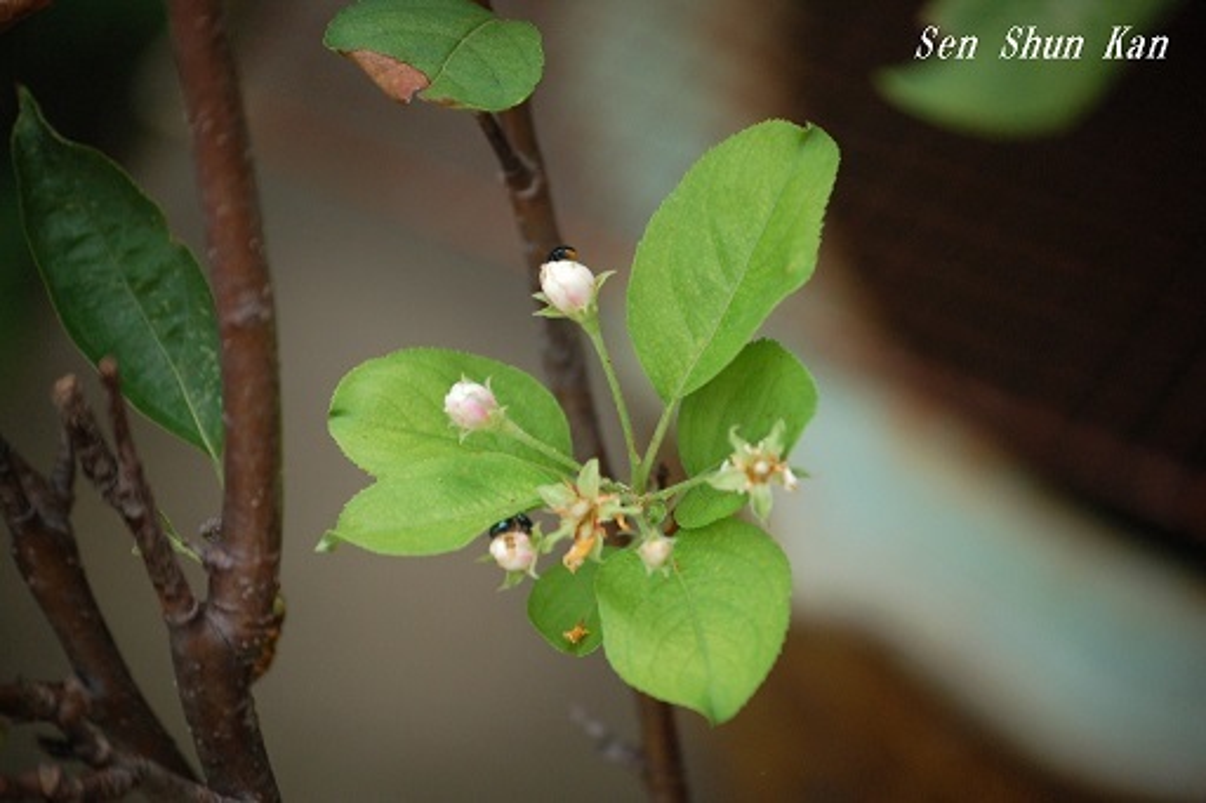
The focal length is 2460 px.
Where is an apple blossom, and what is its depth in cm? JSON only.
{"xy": [754, 469], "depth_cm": 42.1}
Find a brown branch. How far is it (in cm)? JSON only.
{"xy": [126, 486], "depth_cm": 42.8}
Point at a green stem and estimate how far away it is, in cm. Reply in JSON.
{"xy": [613, 387], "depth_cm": 45.7}
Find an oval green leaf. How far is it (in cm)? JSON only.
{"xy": [121, 279], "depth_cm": 48.6}
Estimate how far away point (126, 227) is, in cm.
48.5
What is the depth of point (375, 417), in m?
0.466
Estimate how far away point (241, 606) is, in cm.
44.2
